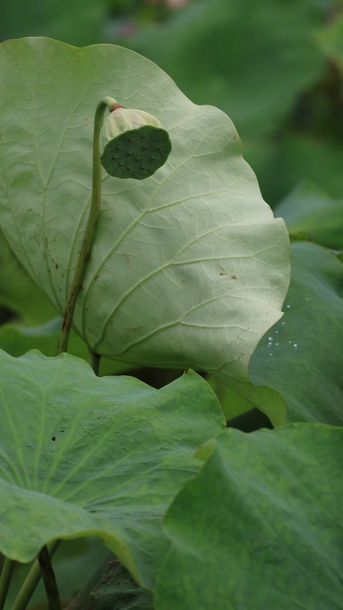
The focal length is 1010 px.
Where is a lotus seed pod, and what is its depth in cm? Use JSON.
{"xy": [134, 144], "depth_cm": 116.1}
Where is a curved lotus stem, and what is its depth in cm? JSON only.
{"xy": [89, 226], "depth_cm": 134.5}
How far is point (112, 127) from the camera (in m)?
1.168
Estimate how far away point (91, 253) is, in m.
1.361
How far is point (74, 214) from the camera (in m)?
1.375
